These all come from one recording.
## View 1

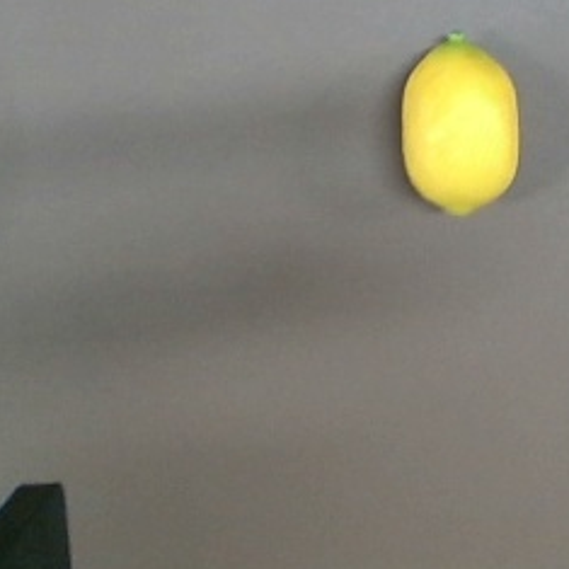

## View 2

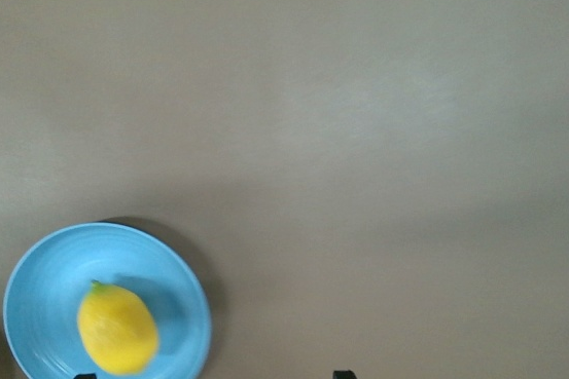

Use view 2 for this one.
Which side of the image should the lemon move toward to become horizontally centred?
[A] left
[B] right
[B] right
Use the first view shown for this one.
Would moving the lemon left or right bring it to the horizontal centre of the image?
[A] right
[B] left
[B] left
